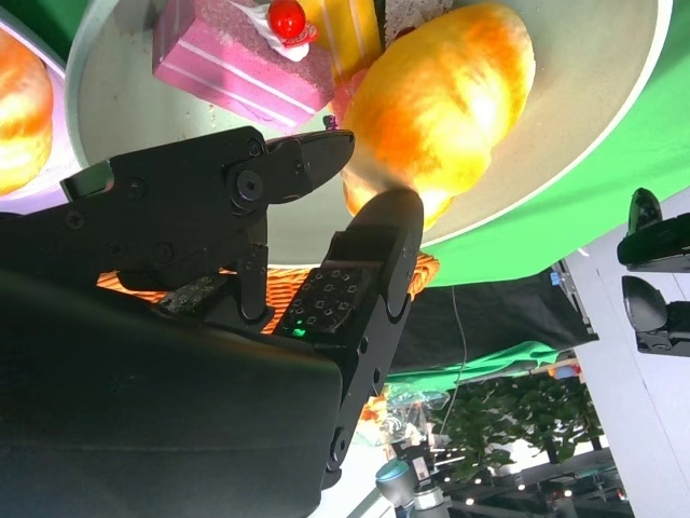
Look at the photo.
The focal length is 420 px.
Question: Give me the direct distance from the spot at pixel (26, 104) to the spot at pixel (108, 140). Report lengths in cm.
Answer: 5.0 cm

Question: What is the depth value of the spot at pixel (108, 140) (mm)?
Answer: 152 mm

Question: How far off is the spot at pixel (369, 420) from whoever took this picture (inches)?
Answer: 33.4 in

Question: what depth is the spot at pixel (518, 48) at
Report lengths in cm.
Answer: 15.2 cm

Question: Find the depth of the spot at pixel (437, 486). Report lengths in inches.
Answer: 37.8 in

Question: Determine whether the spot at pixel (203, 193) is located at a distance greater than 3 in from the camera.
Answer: yes

